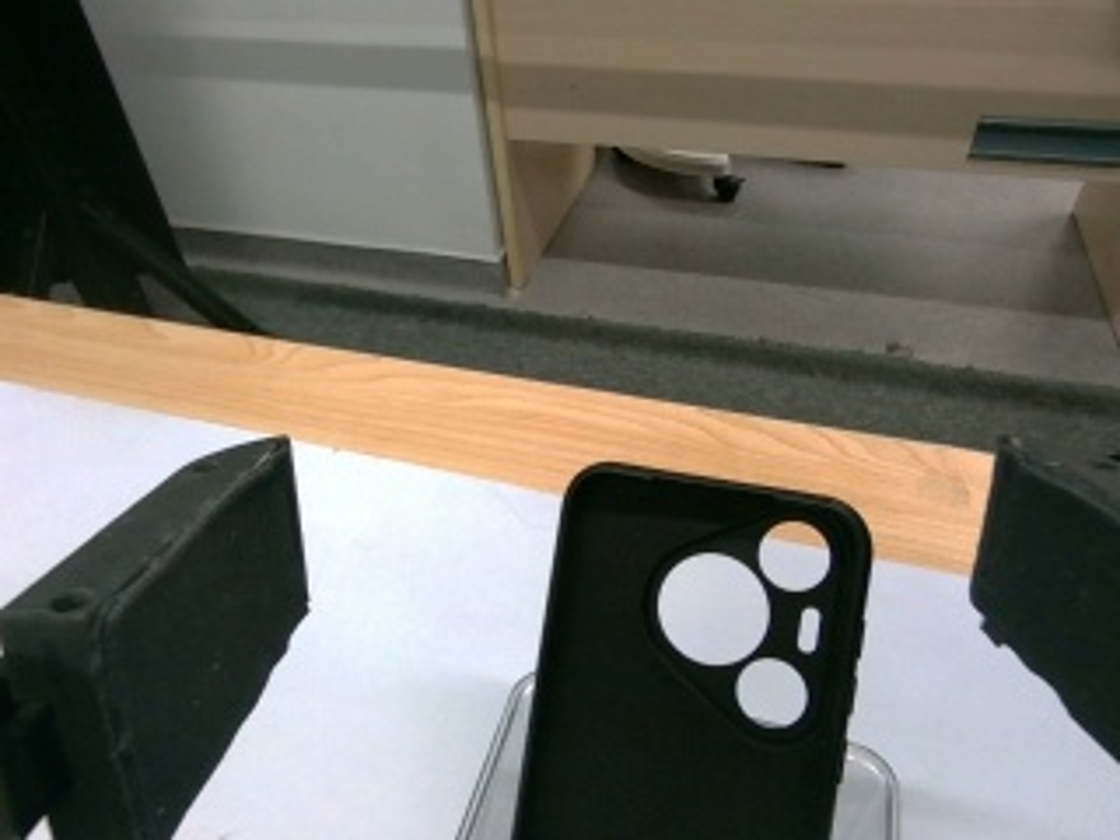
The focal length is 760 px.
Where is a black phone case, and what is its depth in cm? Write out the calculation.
Position in the image: (684, 673)
Edges: (543, 647), (852, 692)
Span in the image = √((852 - 543)² + (692 - 647)²) = 312 px
Real span ≈ 7.8 cm
Distance from the camera = focal length × real span / span in the image = 760 × 7.8 / 312 = 19.0 cm
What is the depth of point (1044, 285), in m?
1.54
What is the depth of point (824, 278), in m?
1.59
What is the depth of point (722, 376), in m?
1.40
